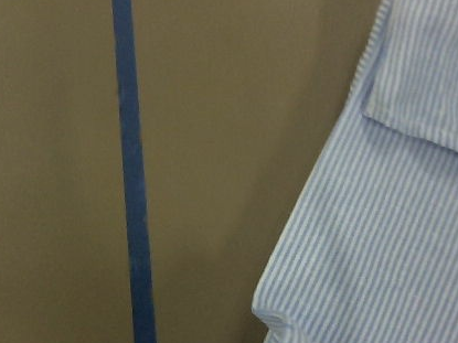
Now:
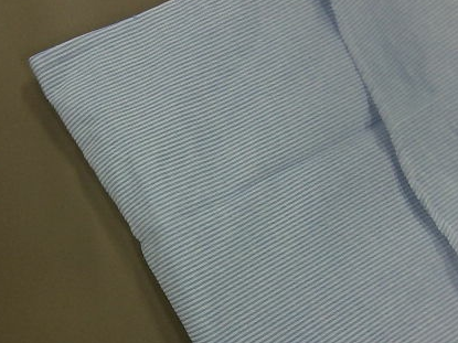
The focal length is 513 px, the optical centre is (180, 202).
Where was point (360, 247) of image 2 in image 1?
out of view
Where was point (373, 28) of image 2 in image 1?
out of view
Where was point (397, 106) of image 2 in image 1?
out of view
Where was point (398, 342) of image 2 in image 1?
out of view
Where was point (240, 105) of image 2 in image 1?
out of view
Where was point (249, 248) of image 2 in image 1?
out of view
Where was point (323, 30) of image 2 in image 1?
out of view
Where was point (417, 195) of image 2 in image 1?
out of view
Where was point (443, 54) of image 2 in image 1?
out of view
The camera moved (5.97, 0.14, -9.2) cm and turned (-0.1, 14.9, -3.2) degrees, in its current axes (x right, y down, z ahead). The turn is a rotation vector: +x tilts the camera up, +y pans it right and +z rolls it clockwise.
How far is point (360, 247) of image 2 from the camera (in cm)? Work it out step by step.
Match in image 1: out of view, so can't triangulate
Estimated depth ≈ 31.1 cm
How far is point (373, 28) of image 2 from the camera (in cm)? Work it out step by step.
Match in image 1: out of view, so can't triangulate
Estimated depth ≈ 34.7 cm
